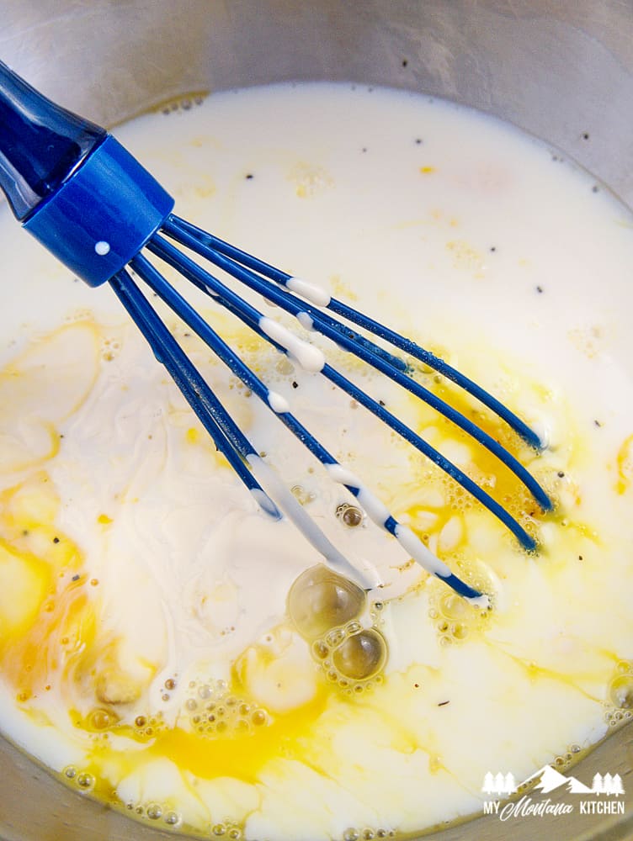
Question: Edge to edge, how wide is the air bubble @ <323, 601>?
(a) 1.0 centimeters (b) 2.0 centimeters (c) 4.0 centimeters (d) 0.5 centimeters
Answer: b

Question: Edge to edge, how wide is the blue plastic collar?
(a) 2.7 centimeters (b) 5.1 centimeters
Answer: a

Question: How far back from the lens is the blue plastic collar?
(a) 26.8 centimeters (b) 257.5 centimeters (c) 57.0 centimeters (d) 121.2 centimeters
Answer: a

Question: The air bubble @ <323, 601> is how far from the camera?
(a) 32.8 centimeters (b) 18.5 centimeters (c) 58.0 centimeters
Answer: a

